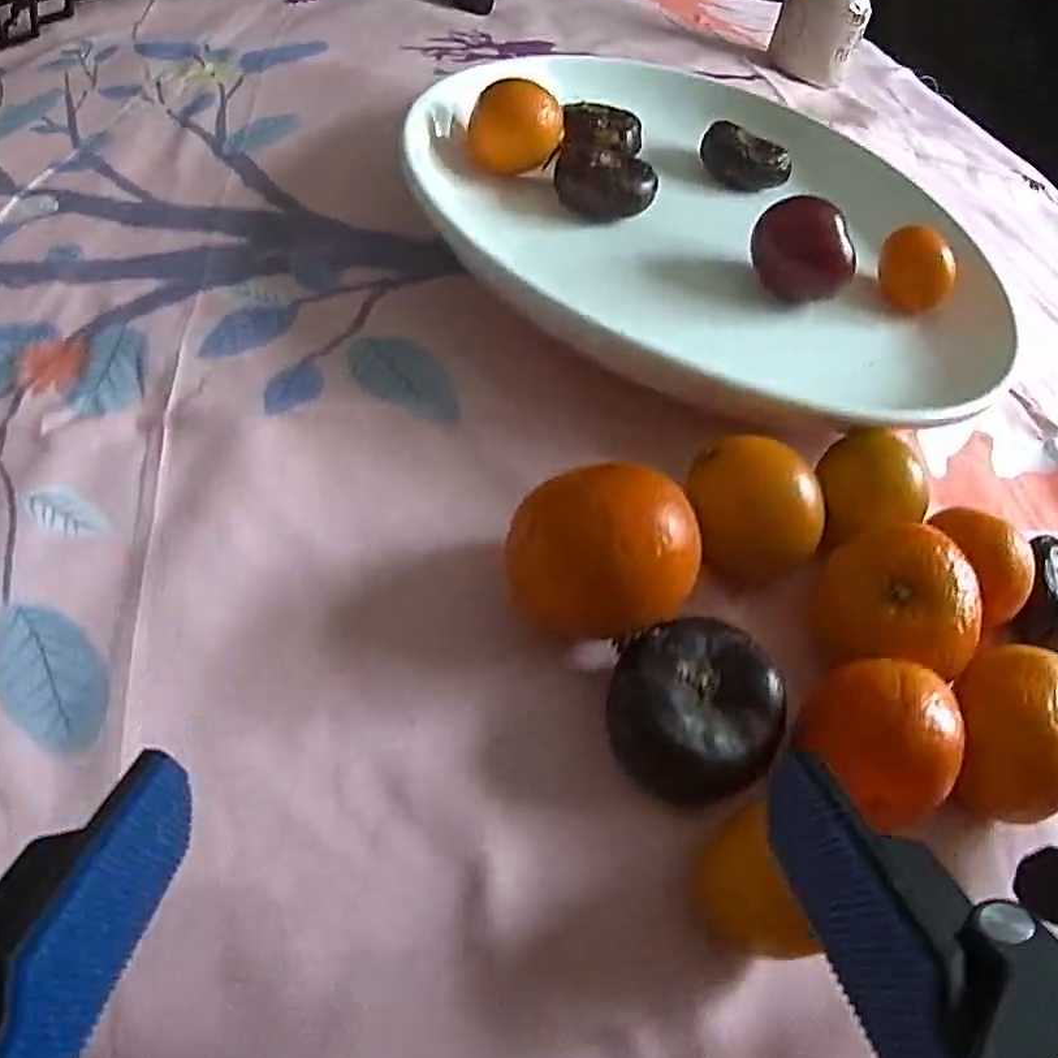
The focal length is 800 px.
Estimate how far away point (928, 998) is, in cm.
6.3
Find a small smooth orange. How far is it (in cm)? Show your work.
Position in the image: (752, 489)
Edge pixels: (738, 435), (777, 576)
Span in the image = √((777 - 738)² + (576 - 435)²) = 146 px
Physical span ≈ 3.6 cm
Depth = focal length × physical span / span in the image = 800 × 3.6 / 146 = 19.7 cm
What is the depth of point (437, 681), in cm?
17.7
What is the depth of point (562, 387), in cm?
23.6
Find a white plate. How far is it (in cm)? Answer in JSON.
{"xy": [659, 296], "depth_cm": 26.7}
